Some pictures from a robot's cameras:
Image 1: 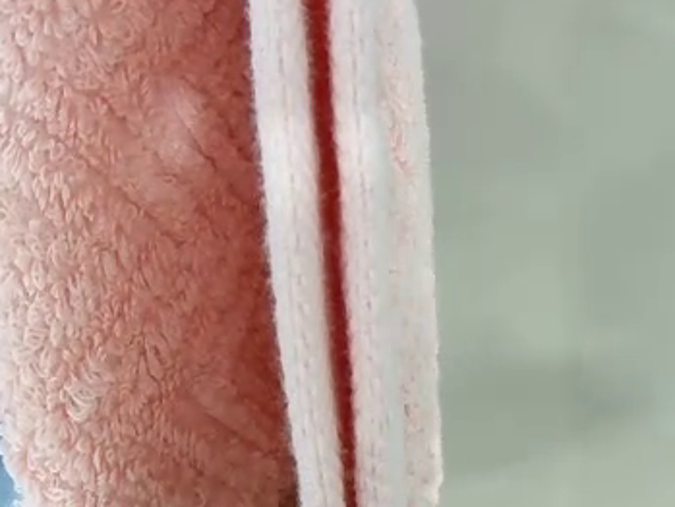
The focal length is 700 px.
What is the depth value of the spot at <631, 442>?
0.48 m
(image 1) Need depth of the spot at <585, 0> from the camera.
0.44 m
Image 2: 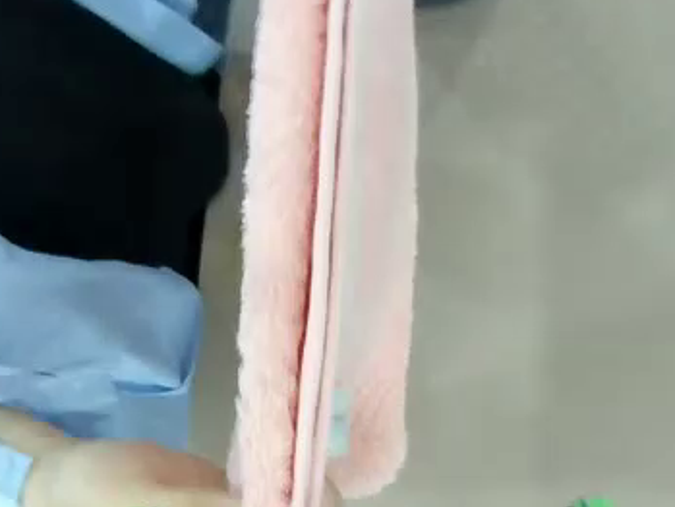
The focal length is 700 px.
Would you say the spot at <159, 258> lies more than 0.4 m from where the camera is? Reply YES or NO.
YES
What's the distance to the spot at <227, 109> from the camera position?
0.72 m
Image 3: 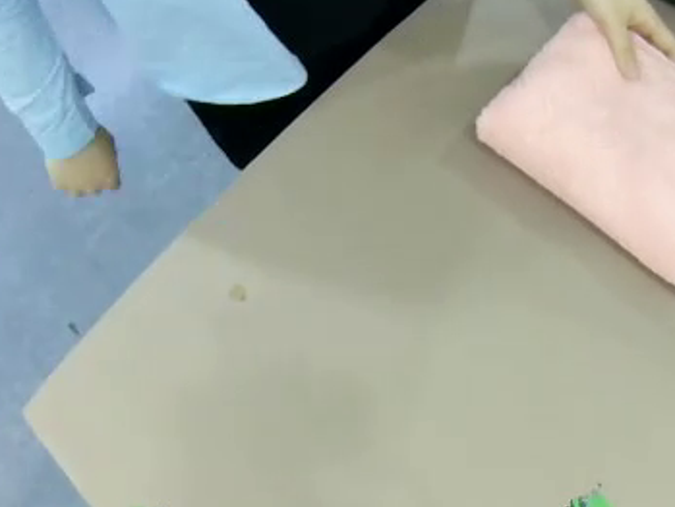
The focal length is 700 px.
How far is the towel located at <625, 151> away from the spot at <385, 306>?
0.27 m
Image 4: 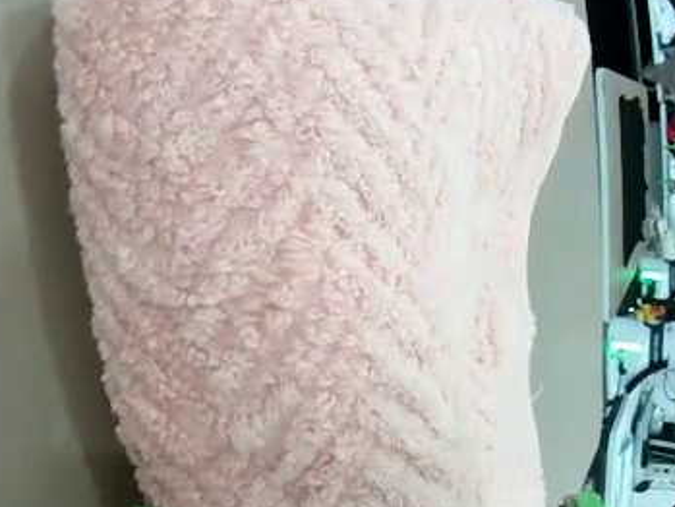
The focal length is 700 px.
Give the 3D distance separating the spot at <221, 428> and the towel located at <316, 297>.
0.03 m
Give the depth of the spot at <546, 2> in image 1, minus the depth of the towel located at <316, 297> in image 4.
0.33 m
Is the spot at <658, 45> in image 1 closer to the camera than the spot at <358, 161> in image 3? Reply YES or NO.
YES
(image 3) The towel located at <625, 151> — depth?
0.60 m
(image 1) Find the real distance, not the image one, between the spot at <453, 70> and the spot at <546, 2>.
0.08 m
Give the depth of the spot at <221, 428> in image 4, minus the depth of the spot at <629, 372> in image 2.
-0.45 m
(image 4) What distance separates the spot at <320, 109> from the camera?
0.11 m
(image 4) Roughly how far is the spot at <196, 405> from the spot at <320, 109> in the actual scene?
0.05 m
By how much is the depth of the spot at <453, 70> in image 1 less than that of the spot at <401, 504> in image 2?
0.13 m
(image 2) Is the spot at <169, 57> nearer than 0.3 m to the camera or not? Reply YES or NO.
NO
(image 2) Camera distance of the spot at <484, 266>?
0.62 m
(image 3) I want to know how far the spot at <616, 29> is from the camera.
0.62 m
